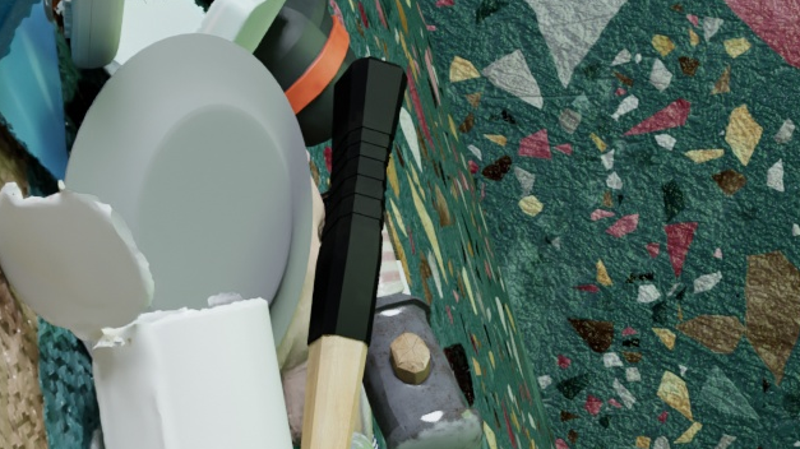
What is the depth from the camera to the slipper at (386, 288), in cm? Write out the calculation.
Edge pixels: (388, 214), (355, 443)
Physical span across the view ≈ 16.6 cm
Span in pixels = √((388 − 355)² + (443 − 214)²) = 231 px
Focal length ≈ 1170 px
Distance from the camera = focal length × physical span / span in pixels = 1170 × 16.6 / 231 = 84.1 cm
